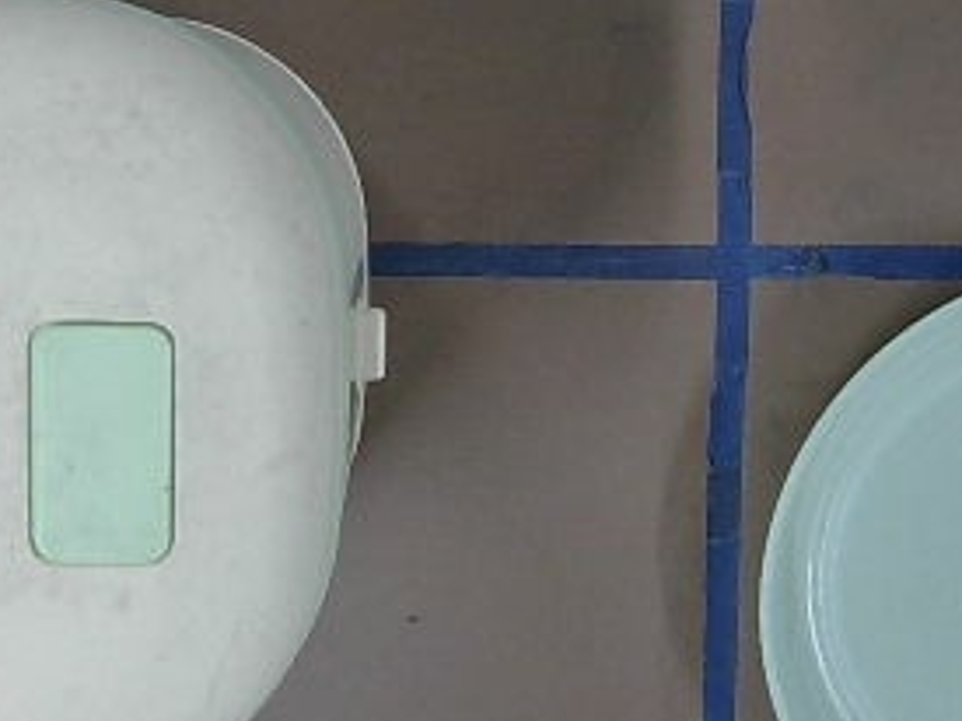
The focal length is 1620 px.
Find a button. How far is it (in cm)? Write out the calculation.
Pixel: (103, 379)
Edges: (101, 323), (101, 565)
Apparent size = 565 - 323 = 242 px
Physical size ≈ 4.4 cm
Depth = focal length × physical size / apparent size = 1620 × 4.4 / 242 = 29.5 cm
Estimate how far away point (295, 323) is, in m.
0.300
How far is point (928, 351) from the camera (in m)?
0.466
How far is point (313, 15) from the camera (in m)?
0.466
